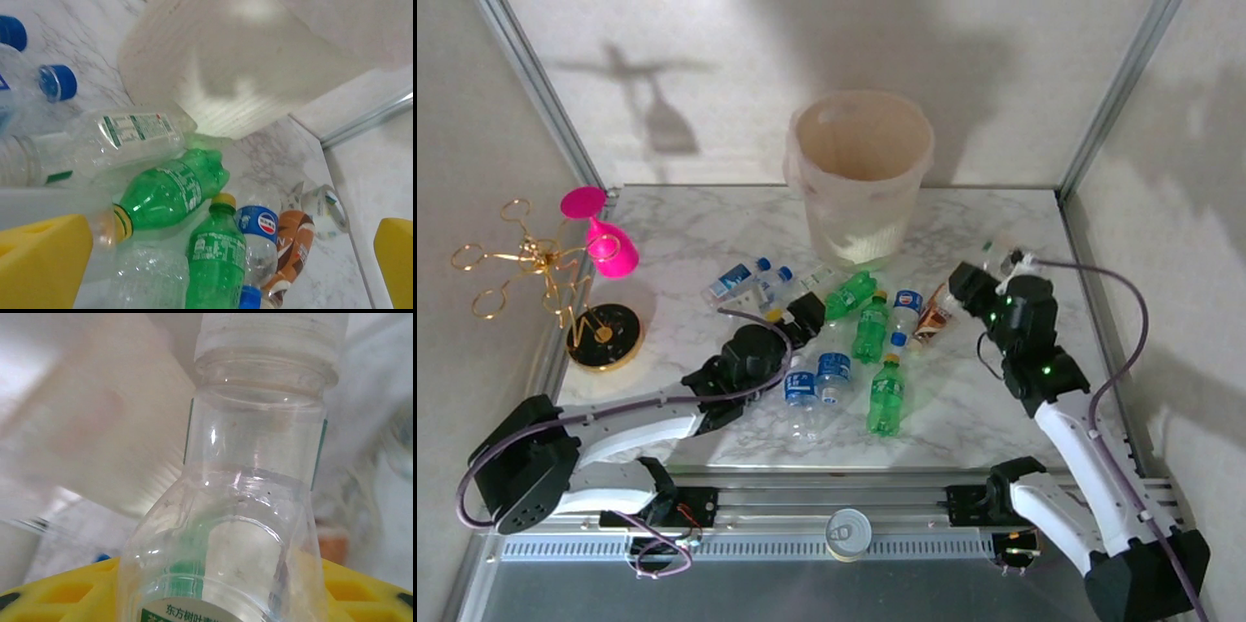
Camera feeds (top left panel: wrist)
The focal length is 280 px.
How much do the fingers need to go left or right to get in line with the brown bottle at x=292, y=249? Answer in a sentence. It comes to 7.7 centimeters to the right.
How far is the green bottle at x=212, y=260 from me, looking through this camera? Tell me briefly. 26.2 centimeters from the camera.
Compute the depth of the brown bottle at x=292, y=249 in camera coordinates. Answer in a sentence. The depth is 36.7 centimeters.
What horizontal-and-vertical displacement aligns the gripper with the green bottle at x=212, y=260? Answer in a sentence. Slide 1.9 centimeters to the left and 15.1 centimeters down.
